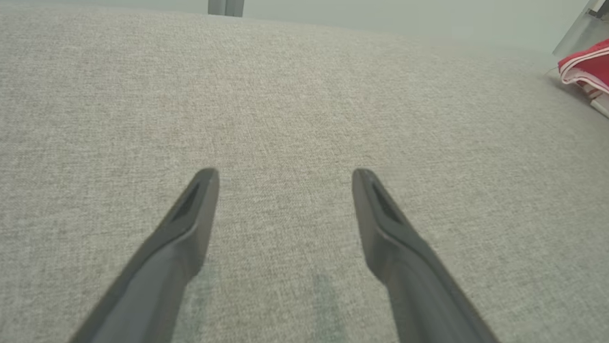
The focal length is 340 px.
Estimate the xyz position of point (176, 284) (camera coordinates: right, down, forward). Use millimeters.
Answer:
(-29, 25, 73)

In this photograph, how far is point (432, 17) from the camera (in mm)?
782

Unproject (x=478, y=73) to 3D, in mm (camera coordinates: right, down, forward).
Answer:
(173, -98, 340)

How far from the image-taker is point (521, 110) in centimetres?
29.6

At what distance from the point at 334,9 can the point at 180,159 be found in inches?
25.29

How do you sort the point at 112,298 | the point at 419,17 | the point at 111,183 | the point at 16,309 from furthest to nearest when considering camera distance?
1. the point at 419,17
2. the point at 111,183
3. the point at 16,309
4. the point at 112,298

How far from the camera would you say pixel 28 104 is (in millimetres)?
158

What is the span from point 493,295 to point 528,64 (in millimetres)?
390

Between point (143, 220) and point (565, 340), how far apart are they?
0.18m

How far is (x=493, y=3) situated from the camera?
2.652 ft

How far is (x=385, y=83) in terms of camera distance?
26.8cm

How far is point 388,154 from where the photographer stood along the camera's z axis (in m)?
0.20

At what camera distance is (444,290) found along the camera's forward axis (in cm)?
6.8

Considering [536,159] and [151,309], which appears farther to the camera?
[536,159]

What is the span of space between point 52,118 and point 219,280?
122 mm

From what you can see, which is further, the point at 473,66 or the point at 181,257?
the point at 473,66

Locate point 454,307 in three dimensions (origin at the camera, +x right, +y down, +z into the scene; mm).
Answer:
(28, 26, 66)

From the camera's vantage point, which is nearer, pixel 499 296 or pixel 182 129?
pixel 499 296

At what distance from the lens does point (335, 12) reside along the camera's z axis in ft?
2.29

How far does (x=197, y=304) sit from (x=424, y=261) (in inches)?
3.19

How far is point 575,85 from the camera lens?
15.98 inches

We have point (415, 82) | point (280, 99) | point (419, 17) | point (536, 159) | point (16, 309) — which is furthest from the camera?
point (419, 17)
